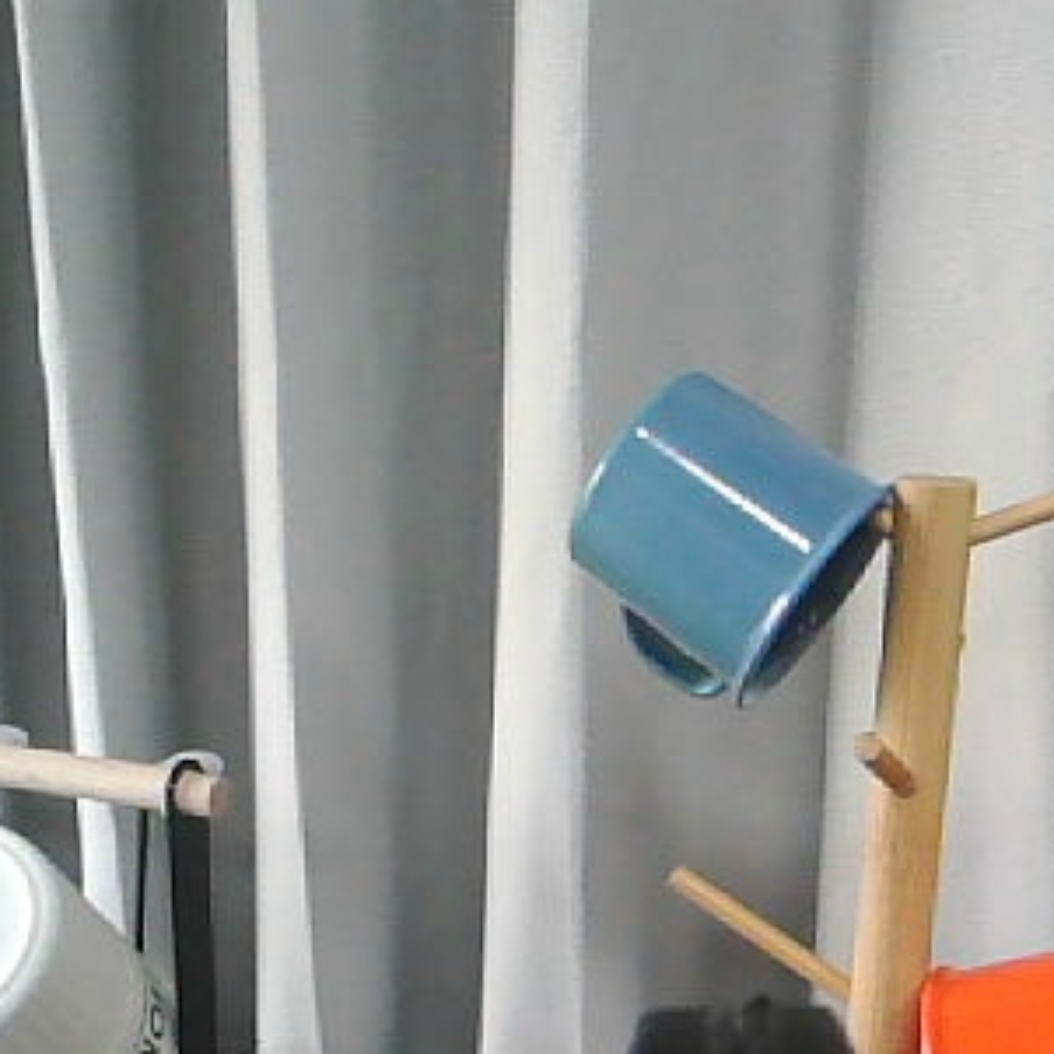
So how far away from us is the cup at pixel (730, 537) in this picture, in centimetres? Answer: 46.0 cm
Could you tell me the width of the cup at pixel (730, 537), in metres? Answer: 0.075 m
